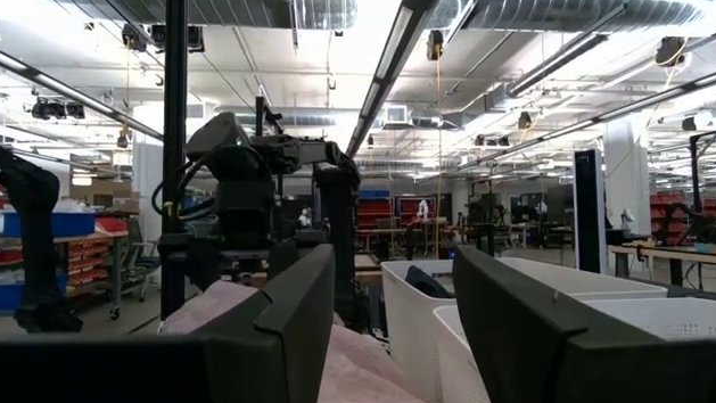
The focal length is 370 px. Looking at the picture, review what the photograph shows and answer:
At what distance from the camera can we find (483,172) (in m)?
5.54

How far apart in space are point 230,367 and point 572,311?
59mm

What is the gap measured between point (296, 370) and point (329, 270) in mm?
31

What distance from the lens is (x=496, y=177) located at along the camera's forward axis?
549.7cm

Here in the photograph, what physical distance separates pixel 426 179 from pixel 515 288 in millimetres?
5539

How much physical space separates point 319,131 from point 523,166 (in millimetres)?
3092

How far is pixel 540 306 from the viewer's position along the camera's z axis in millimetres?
67

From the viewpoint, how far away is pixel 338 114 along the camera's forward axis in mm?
5300

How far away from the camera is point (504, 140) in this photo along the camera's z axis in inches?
210.93

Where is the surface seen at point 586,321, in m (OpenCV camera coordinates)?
(0.039, 0.020, 0.062)

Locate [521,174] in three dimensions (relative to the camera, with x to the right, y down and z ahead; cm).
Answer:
(245.1, -40.1, 547.3)

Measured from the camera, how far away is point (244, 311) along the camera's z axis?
0.215 feet

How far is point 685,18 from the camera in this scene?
2.61 m

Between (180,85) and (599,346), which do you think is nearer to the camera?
(599,346)

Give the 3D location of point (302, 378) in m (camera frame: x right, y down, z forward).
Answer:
(-0.011, 0.036, 0.074)

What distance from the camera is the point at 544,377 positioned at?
0.206ft

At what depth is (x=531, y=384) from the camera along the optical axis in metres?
0.07

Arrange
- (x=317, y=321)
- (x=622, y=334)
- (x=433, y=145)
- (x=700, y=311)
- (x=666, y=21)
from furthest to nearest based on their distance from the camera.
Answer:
1. (x=433, y=145)
2. (x=666, y=21)
3. (x=700, y=311)
4. (x=317, y=321)
5. (x=622, y=334)

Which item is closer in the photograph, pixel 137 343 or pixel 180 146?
pixel 137 343

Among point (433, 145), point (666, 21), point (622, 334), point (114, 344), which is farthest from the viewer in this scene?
point (433, 145)

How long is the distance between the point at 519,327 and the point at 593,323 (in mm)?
13

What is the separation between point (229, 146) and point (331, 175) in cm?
31.7
